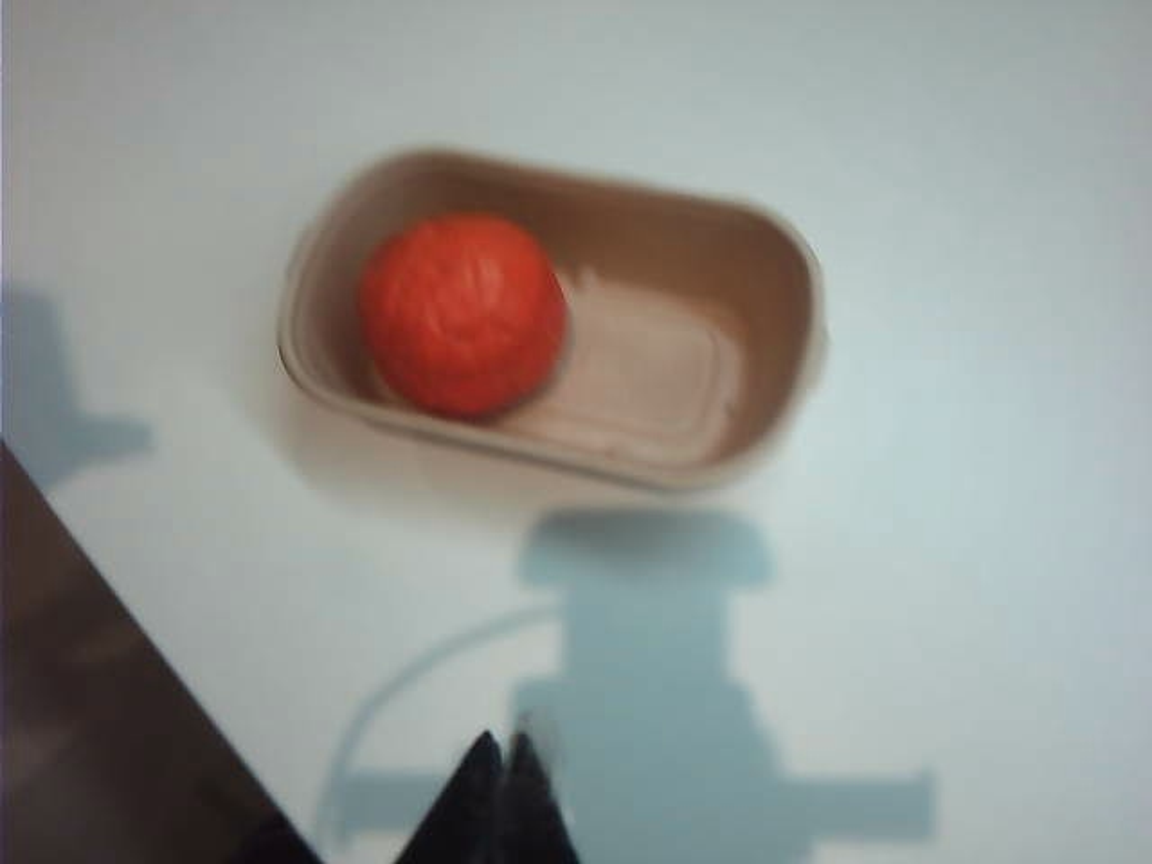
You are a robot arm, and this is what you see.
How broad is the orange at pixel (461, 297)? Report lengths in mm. Looks like 70 mm.
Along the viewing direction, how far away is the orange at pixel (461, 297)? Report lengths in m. Around 0.267 m.
